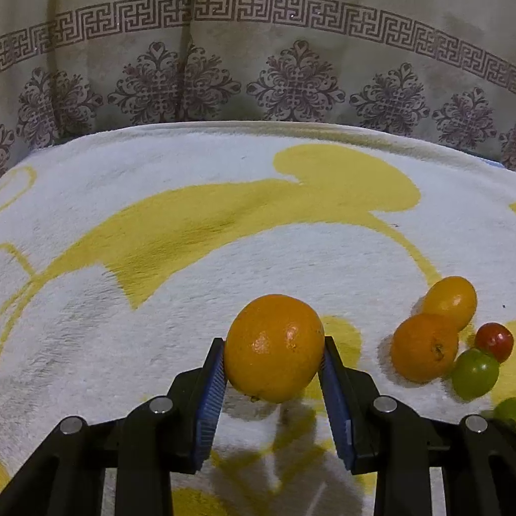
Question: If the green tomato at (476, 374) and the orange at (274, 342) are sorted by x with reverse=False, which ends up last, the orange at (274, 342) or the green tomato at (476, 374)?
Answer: the green tomato

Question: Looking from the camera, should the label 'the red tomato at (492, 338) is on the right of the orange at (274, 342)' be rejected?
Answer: no

